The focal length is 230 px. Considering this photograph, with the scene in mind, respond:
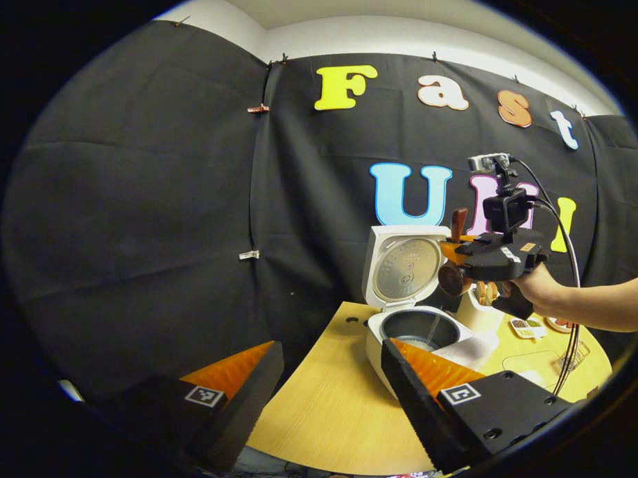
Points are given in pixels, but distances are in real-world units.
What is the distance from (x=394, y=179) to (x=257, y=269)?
0.716 metres

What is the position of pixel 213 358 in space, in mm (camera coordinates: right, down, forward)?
(-423, 532, 689)

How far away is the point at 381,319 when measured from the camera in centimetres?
52.4

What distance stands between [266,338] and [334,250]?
0.614 meters

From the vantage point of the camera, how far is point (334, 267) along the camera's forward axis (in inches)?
36.48

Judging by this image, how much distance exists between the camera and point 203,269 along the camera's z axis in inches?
27.01

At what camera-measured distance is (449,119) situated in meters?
0.671

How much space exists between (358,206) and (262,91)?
0.791 meters

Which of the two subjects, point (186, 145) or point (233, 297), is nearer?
point (186, 145)

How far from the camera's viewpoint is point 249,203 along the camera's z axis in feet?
2.918

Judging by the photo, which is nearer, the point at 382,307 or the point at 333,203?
the point at 382,307

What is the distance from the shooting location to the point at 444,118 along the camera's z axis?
26.61 inches

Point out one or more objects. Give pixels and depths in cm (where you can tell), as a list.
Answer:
- cooker (419, 315): 52.7 cm
- counter (325, 412): 34.2 cm
- spoon (454, 277)

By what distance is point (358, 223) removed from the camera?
87.2 centimetres

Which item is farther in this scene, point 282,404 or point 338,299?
point 338,299

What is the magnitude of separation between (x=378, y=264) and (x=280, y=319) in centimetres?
70.3

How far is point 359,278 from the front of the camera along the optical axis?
0.905 meters

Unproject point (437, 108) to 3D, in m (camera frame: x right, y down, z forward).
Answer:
(0.482, -0.623, 0.674)
